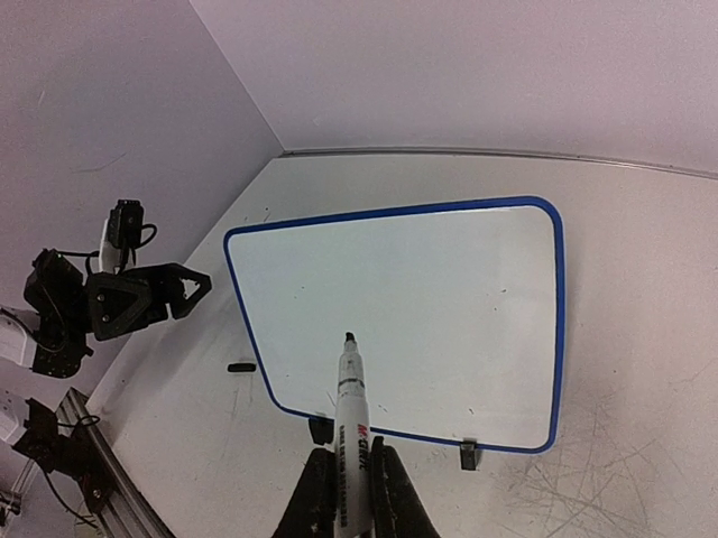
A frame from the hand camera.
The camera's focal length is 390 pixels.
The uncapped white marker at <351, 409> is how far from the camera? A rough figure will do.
~10 cm.

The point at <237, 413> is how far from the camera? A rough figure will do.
~46 cm.

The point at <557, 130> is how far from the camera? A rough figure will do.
~51 cm.

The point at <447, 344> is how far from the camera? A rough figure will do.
~28 cm.

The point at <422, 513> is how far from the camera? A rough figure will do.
~6 cm.

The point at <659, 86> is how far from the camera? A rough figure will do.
~35 cm.

